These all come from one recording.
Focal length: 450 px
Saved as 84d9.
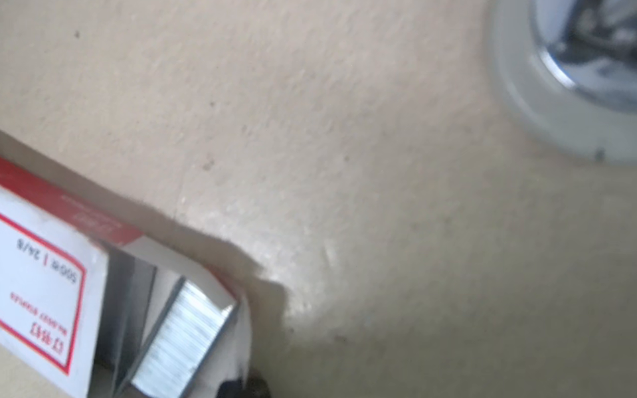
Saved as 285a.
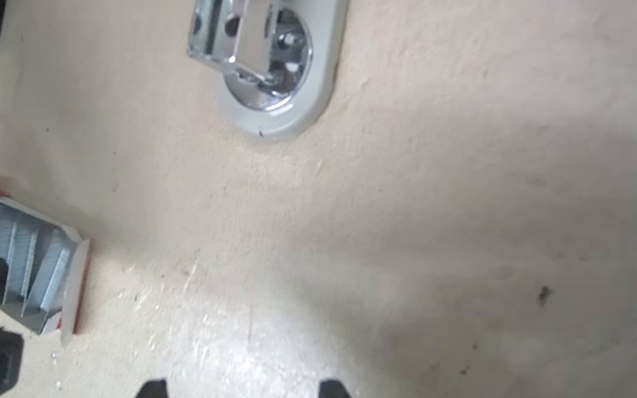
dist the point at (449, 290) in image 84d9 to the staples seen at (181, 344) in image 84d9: 5 centimetres.
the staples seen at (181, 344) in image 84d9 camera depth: 9 centimetres.
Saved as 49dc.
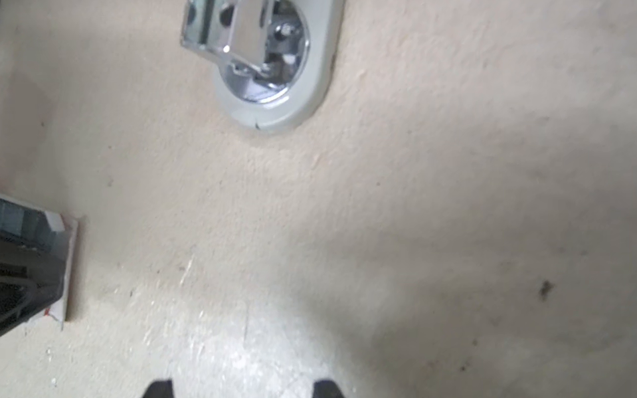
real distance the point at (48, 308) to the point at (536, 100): 18 centimetres.
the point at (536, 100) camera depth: 11 centimetres.
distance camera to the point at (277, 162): 13 centimetres.
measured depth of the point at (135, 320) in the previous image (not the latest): 15 centimetres.
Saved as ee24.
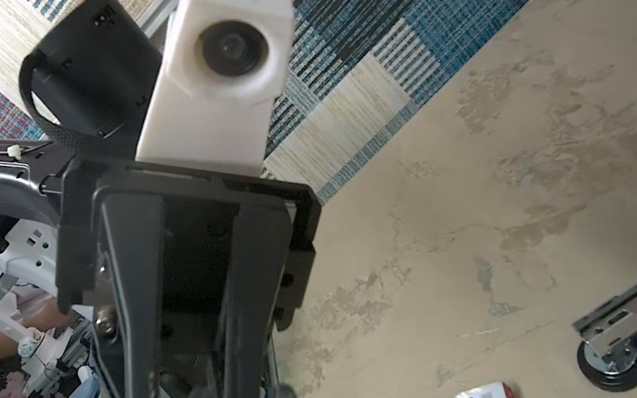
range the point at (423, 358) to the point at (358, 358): 8 centimetres.
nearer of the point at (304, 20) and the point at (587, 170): The point at (587, 170).
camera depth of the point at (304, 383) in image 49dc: 13 centimetres.
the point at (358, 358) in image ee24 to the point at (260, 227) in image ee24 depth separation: 33 centimetres.
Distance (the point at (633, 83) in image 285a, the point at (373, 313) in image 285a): 8 centimetres.
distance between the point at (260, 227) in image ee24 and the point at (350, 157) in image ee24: 66 centimetres.
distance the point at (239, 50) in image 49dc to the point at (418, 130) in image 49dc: 5 centimetres.
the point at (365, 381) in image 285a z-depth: 13 centimetres.
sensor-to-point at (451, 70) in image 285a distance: 12 centimetres.
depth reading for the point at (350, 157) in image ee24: 81 centimetres.
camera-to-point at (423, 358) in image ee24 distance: 44 centimetres.
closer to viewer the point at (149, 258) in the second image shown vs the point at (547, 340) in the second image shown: The point at (547, 340) in the second image shown.
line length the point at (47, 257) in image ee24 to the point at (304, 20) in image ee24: 50 centimetres.
